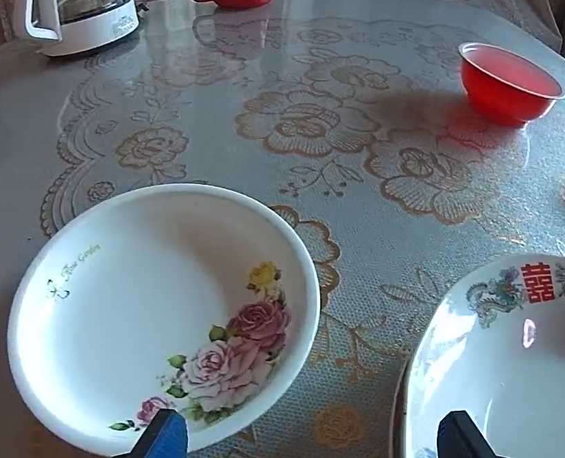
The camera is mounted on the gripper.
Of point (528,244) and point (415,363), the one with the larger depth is point (528,244).
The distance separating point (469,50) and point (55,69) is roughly 47 cm.
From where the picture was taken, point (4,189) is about 28 cm away.
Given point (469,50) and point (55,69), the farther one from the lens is point (55,69).
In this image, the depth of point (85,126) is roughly 34 cm.
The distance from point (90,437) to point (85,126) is 29 cm.
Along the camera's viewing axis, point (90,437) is 14 cm out.
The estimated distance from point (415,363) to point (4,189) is 32 cm.
